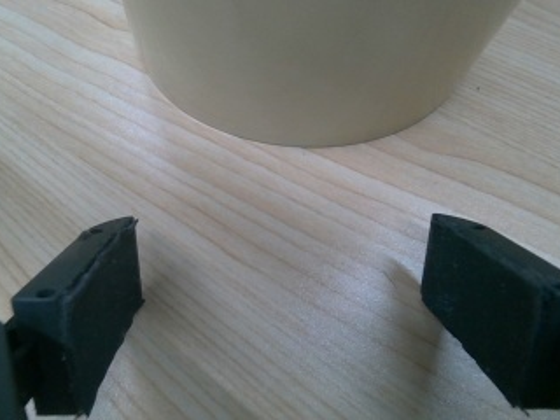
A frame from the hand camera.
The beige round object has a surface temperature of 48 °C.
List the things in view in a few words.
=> beige round object, wood-grain surface, two black gripper fingers
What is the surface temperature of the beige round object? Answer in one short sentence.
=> Its surface temperature is 48 °C.
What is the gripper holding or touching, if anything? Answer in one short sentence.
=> The gripper isn't holding anything.
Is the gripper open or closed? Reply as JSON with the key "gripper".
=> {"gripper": "open"}
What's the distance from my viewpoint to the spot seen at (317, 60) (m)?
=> 0.098 m
